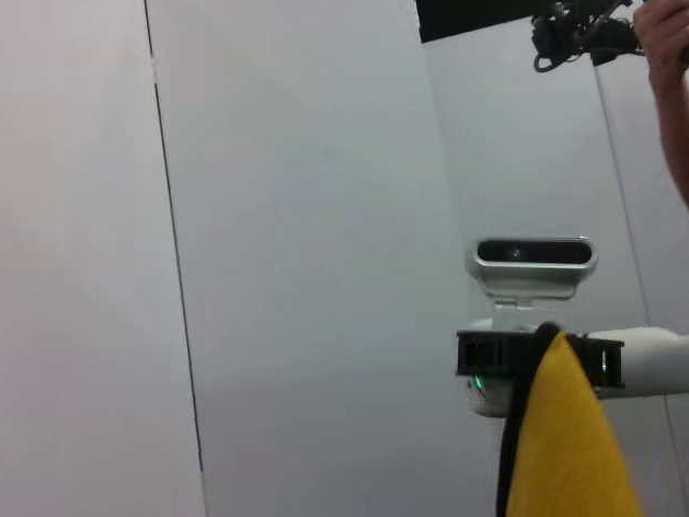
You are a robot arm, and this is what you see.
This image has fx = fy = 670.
**What's the depth to pixel (x=139, y=501)?**
Estimated at 73.4 centimetres.

**What is the distance between the camera and pixel (x=388, y=116)?**
It's roughly 91.2 centimetres from the lens.

**Who is nearer to the camera, pixel (x=196, y=300) or pixel (x=652, y=456)?**
pixel (x=196, y=300)

**Say which is more distant from the camera: pixel (x=598, y=144) or pixel (x=256, y=321).**
I'd go with pixel (x=598, y=144).

